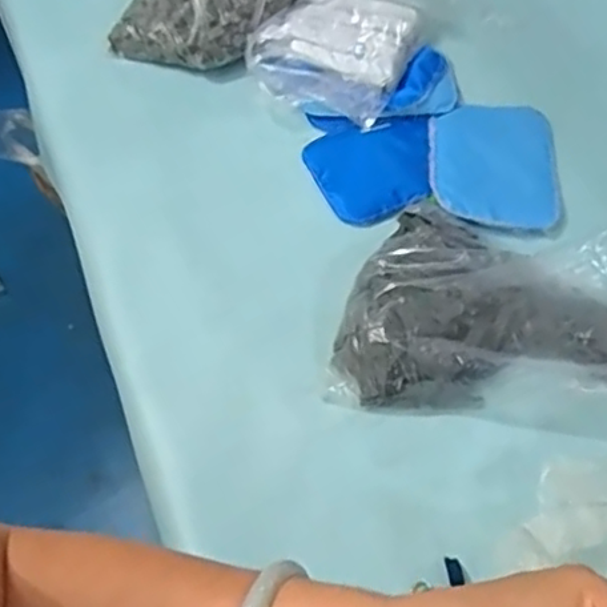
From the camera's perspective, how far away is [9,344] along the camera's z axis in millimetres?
1612

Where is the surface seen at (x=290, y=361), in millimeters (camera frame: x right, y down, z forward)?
(-9, 55, 726)

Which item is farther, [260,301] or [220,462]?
[260,301]

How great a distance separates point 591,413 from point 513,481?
0.105 m

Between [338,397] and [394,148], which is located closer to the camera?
[338,397]

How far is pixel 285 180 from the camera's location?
859mm

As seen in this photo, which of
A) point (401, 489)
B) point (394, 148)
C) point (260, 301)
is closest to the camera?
point (401, 489)

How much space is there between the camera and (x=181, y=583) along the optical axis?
0.341 metres

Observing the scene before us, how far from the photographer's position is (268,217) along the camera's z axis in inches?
32.92

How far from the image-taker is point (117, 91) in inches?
39.07

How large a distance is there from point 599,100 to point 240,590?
801 millimetres

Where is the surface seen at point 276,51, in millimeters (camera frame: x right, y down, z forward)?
(-31, -311, 918)

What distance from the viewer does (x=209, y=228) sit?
0.857 m

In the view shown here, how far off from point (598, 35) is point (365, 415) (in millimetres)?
626

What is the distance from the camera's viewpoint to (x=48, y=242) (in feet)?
5.951

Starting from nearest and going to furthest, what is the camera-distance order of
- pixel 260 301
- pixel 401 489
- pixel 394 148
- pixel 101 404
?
pixel 401 489 → pixel 260 301 → pixel 394 148 → pixel 101 404

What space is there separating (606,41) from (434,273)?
0.488m

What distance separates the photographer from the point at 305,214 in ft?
2.704

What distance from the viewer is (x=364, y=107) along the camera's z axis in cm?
87.8

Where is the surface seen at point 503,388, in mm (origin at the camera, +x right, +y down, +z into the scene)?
(192, 80, 692)

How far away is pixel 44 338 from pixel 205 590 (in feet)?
4.418

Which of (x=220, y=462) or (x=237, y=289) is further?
(x=237, y=289)

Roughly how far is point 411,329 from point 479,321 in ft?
0.231
